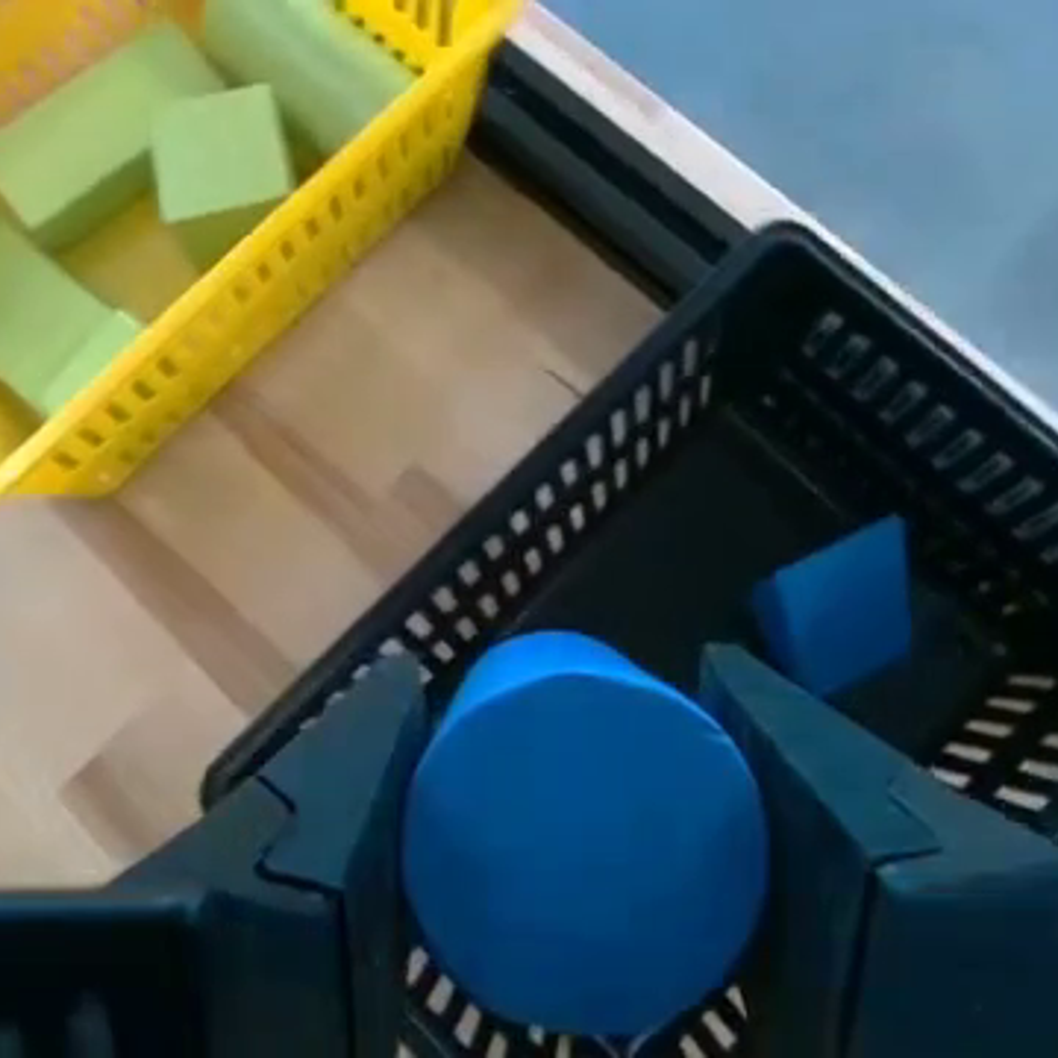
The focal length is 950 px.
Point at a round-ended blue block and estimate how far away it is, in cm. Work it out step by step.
Pixel: (583, 830)
Edge pixels: (425, 754), (743, 948)
Span in the image = sqrt((743 - 425)**2 + (948 - 754)**2) = 373 px
True span ~ 3.0 cm
Depth = focal length * true span / span in the image = 950 * 3.0 / 373 = 7.6 cm
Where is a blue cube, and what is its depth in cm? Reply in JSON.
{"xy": [839, 612], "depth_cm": 19.9}
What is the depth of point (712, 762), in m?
0.08
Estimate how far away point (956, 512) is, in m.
0.20
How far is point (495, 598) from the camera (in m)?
0.21
